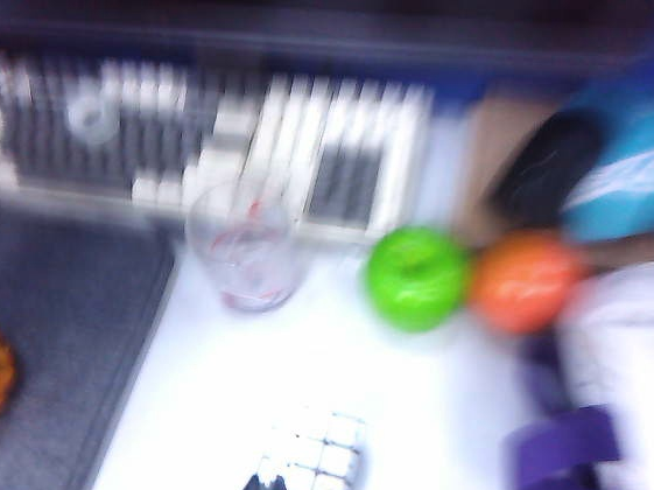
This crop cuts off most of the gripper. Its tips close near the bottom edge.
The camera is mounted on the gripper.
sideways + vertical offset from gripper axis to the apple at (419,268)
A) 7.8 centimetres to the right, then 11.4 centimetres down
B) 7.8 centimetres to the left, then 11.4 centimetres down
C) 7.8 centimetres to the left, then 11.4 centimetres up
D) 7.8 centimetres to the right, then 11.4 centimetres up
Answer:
A)
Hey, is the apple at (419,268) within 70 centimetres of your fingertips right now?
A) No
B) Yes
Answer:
B)
